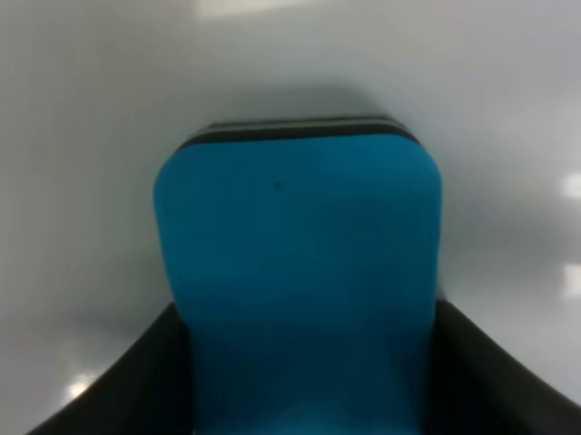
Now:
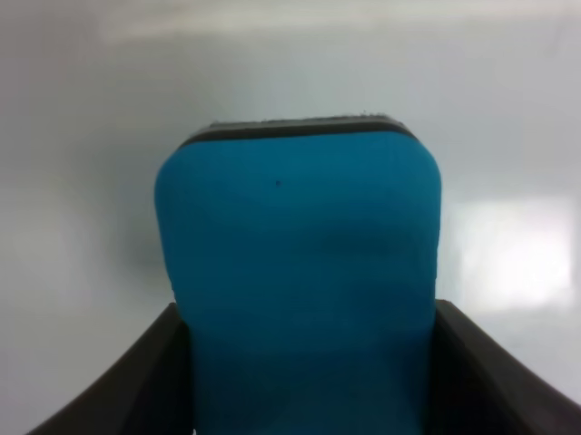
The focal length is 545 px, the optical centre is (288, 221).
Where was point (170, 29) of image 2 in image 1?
out of view
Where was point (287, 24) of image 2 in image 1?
out of view
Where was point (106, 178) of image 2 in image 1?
out of view
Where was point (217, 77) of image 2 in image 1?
out of view
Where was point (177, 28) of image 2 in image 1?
out of view
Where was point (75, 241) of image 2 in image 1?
out of view
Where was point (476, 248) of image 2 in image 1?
out of view
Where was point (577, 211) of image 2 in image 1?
out of view
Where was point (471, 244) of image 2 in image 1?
out of view
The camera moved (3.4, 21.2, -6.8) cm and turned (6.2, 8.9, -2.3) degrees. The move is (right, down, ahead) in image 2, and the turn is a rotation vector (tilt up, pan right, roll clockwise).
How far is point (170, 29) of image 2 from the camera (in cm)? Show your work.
Match in image 1: out of view, so can't triangulate
Depth ≈ 21.8 cm
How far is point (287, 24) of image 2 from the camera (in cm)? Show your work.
Match in image 1: out of view, so can't triangulate
Depth ≈ 21.7 cm
